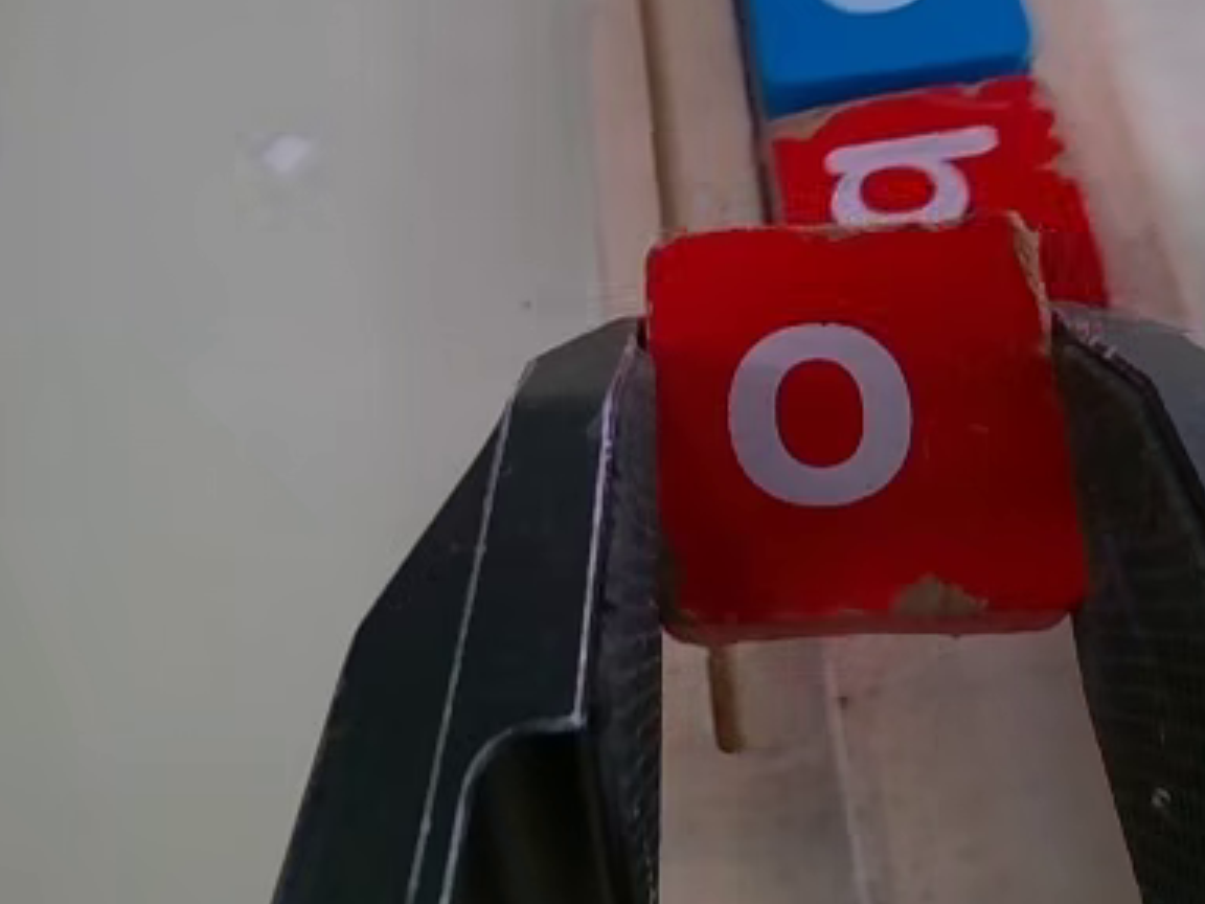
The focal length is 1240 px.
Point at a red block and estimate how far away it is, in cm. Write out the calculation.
Position in the image: (858, 415)
Edge pixels: (854, 234), (875, 628)
Apparent span = √((875 − 854)² + (628 − 234)²) = 395 px
Physical span ≈ 2.9 cm
Distance from the camera = focal length × physical span / apparent span = 1240 × 2.9 / 395 = 9.1 cm
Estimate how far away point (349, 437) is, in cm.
12.9
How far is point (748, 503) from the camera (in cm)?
8.8
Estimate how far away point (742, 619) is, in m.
0.09
